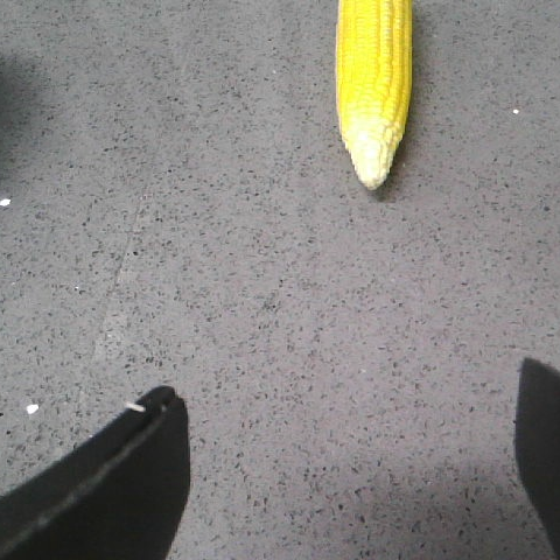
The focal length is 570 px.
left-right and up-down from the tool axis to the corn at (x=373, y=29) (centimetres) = 1.2 to the right and 8.2 up
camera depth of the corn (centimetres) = 35.3
